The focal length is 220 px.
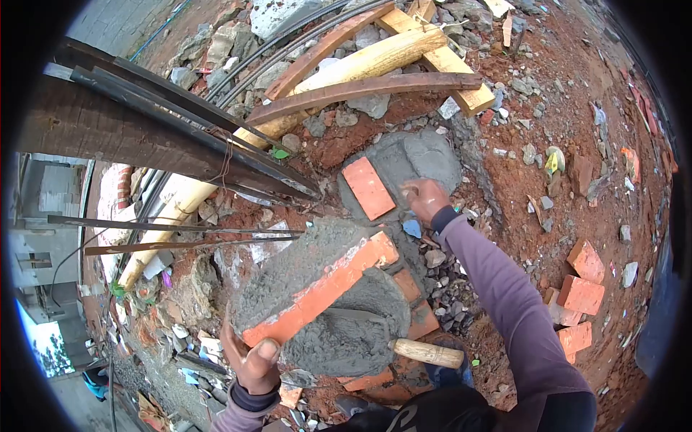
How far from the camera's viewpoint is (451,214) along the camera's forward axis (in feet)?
1.252

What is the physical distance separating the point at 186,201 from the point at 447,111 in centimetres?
69.9

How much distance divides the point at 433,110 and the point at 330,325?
1.914ft

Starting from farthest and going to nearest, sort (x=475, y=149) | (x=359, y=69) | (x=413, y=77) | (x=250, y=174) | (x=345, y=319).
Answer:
(x=475, y=149) > (x=345, y=319) > (x=359, y=69) > (x=413, y=77) > (x=250, y=174)

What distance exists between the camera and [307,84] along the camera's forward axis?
0.338 meters

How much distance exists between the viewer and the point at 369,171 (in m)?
0.576

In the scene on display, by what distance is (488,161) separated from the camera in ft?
1.473

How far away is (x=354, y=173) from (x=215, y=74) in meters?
0.598

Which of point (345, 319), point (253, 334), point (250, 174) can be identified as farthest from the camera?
point (345, 319)

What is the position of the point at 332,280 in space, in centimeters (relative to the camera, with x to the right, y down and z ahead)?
(-1.5, 5.3, 19.8)

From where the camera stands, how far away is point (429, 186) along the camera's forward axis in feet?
1.314

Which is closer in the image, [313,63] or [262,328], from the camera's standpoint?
[262,328]

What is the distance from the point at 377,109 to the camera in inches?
18.41

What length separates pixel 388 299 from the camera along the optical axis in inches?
13.91

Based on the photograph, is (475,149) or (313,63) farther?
(475,149)

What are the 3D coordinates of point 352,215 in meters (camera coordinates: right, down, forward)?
(0.010, -0.018, 0.620)

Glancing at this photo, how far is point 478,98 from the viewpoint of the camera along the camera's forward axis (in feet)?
0.950

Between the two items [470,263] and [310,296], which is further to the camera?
[470,263]

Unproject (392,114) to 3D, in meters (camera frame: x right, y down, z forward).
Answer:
(0.110, -0.272, 0.506)

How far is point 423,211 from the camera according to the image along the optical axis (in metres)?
0.399

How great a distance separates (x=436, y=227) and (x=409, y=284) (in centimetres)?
17.3

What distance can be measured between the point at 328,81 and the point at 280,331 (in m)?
0.385

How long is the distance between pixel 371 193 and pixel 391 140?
6.54 inches
